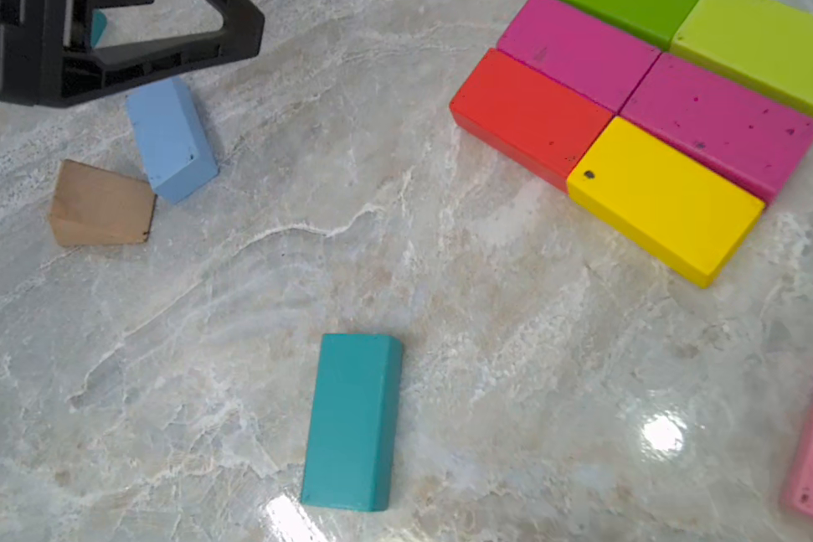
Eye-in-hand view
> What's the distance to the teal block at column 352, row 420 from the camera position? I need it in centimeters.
20.9 cm.
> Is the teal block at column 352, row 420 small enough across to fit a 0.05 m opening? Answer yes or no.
Yes.
